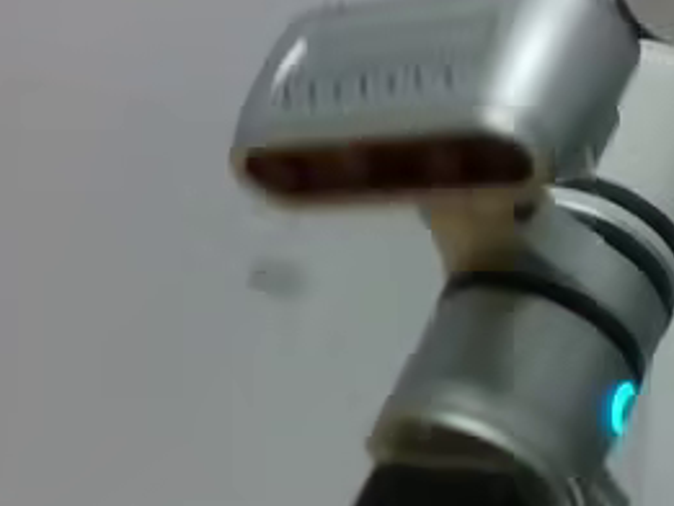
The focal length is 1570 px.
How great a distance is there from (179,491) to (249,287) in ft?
0.401

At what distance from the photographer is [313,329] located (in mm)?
862

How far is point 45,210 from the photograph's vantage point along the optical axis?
895mm

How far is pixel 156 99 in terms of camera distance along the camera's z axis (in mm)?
883

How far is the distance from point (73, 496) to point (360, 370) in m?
0.183

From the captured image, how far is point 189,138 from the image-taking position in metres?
0.879

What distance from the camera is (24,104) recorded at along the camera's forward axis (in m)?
0.898

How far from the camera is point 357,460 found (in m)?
0.854

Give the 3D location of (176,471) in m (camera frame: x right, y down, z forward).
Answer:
(-0.090, 0.123, 0.877)

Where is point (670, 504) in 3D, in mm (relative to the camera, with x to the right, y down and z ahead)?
(553, 418, 2591)

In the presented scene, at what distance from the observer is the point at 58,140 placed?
2.931 feet

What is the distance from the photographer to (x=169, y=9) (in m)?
0.882

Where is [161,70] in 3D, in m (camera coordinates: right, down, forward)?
(-0.097, -0.100, 0.882)

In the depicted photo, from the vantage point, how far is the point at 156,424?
2.887 ft
